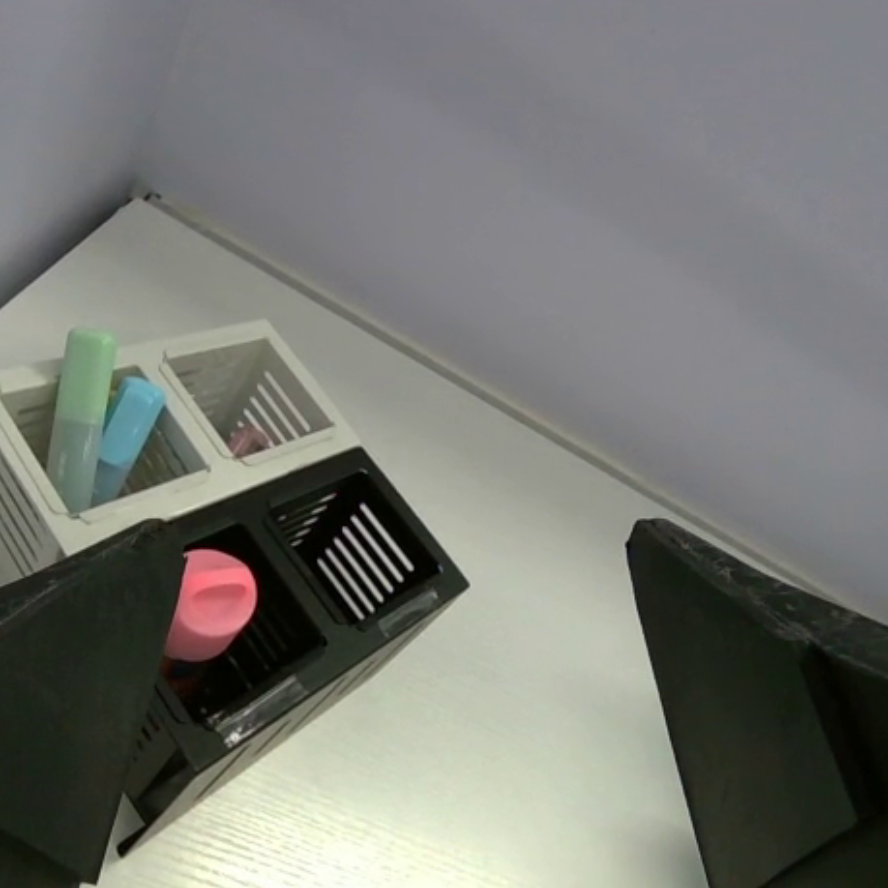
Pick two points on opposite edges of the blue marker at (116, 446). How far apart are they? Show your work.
Real span ≈ 6.3 cm
Endpoints: (93, 493), (148, 382)
Span in the image = sqrt((148 - 93)^2 + (493 - 382)^2) = 124 px
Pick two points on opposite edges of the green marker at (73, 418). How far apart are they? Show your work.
Real span ≈ 2.1 cm
Endpoints: (55, 416), (101, 423)
Span in the image = sqrt((101 - 55)^2 + (423 - 416)^2) = 47 px
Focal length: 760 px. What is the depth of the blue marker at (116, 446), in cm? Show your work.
Depth = focal length * real span / span in the image = 760 * 6.3 / 124 = 38.6 cm
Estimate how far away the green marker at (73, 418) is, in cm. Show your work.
Depth = focal length * real span / span in the image = 760 * 2.1 / 47 = 34.0 cm
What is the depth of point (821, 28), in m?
0.57
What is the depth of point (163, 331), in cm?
61.3
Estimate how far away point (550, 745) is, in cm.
55.1
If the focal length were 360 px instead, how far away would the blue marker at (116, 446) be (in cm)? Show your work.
Depth = focal length * real span / span in the image = 360 * 6.3 / 124 = 18.3 cm
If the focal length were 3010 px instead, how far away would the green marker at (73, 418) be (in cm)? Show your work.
Depth = focal length * real span / span in the image = 3010 * 2.1 / 47 = 134.5 cm
